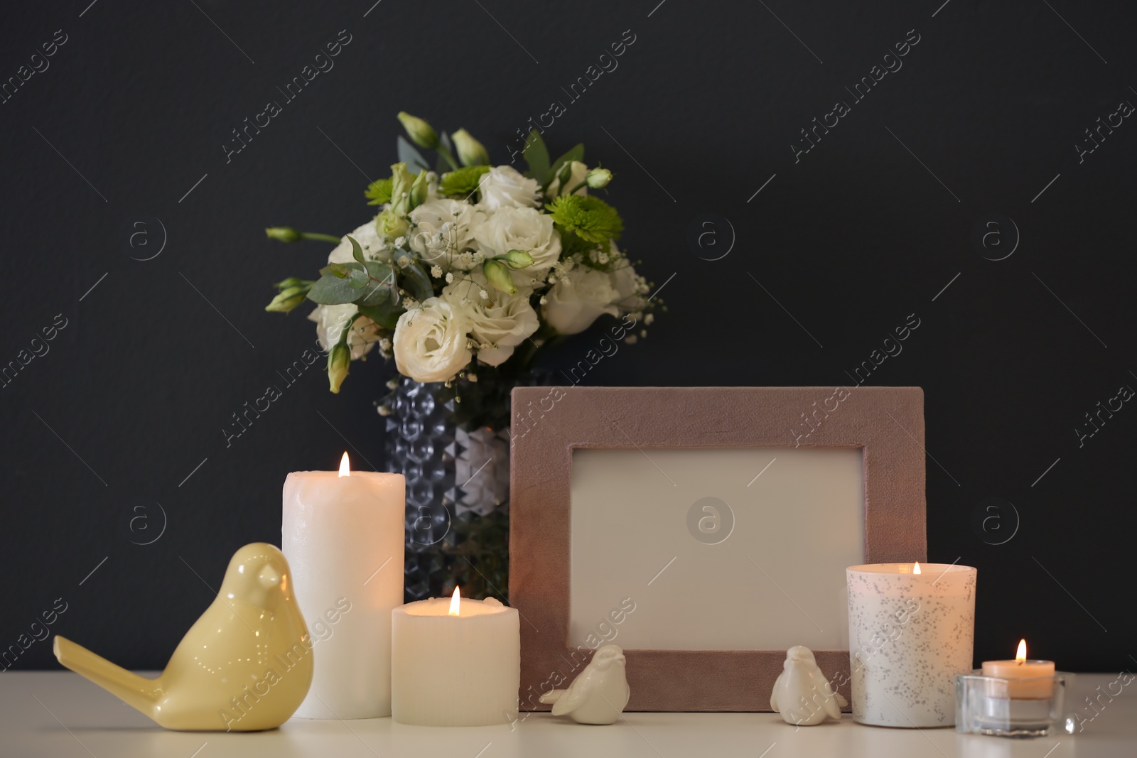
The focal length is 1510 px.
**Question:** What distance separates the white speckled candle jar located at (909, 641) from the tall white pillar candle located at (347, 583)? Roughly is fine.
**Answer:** 0.34 m

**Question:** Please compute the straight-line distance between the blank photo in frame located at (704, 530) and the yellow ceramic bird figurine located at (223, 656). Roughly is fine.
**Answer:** 0.30 m

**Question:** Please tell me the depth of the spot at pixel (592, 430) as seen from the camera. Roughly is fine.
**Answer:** 0.96 m

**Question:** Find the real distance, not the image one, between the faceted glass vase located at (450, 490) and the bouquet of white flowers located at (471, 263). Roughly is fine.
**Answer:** 0.16 m

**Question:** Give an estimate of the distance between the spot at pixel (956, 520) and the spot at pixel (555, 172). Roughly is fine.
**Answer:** 0.38 m

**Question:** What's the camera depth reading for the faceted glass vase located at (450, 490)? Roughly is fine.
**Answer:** 1.03 m

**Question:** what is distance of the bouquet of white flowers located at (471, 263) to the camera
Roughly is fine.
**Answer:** 0.98 m

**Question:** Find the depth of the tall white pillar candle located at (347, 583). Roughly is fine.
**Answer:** 0.91 m

